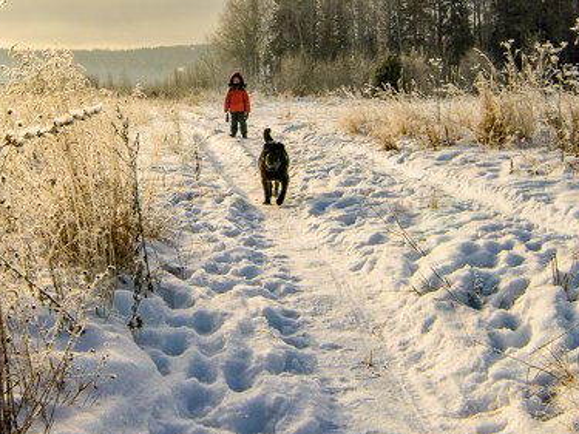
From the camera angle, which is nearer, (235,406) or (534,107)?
(235,406)

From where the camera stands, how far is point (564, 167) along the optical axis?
783 cm

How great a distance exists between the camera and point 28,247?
390cm

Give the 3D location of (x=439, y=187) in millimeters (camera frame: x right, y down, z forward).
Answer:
(1321, -295, 7952)

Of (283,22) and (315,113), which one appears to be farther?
(283,22)

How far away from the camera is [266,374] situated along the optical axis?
384 cm

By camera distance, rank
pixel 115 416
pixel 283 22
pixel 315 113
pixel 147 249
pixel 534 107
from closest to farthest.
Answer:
1. pixel 115 416
2. pixel 147 249
3. pixel 534 107
4. pixel 315 113
5. pixel 283 22

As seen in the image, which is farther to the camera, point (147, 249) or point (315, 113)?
point (315, 113)

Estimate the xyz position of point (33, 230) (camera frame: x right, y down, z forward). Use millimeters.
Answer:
(-1385, 81, 3882)

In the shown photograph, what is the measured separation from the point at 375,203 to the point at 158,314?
342 cm

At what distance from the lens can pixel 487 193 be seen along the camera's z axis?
7.28 meters

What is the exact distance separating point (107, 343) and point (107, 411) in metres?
0.65

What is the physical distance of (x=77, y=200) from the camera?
468 centimetres

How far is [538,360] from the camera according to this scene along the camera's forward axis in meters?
4.04

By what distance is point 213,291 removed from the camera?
16.7ft

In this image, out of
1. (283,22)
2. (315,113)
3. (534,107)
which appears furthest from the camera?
(283,22)

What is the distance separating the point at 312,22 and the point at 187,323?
168 feet

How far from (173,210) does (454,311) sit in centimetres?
341

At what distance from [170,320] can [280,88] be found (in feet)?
116

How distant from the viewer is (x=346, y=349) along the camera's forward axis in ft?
14.2

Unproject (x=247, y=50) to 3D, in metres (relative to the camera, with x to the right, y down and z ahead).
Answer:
(-3.22, -11.39, 52.26)

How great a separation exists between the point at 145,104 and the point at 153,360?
19939mm

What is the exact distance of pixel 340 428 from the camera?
3.46 meters
